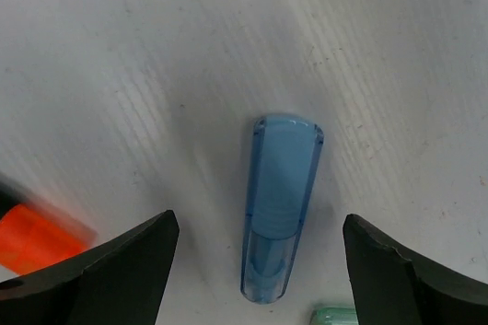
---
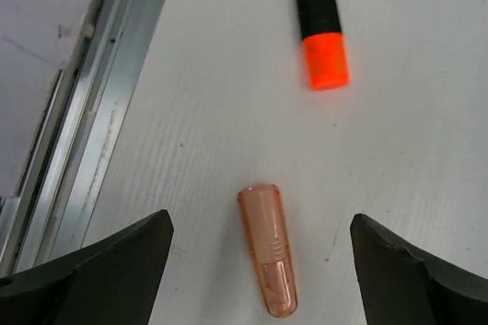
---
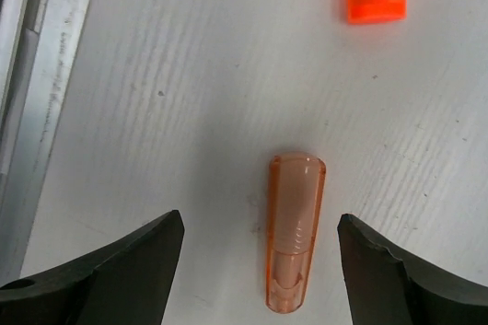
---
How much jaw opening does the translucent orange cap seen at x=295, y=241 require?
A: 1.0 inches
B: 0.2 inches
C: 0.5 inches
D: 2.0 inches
A
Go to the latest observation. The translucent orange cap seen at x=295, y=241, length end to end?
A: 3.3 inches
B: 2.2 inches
A
